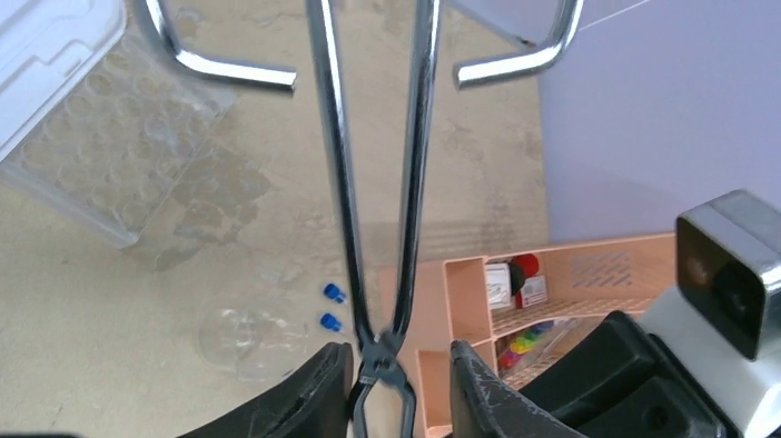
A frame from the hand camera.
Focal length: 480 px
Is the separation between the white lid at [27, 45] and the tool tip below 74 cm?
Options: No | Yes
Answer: Yes
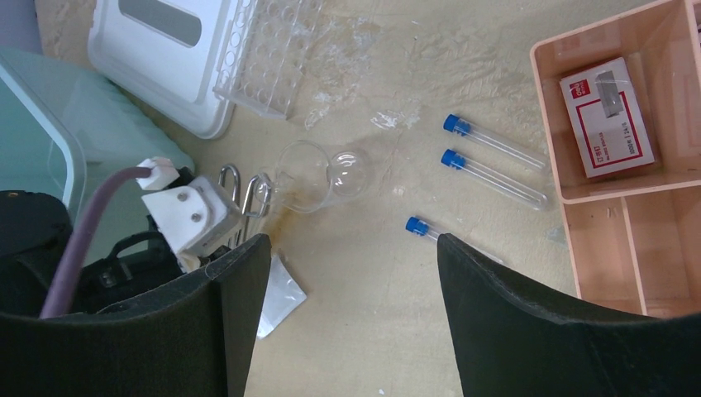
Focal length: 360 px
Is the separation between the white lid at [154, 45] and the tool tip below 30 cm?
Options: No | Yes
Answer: No
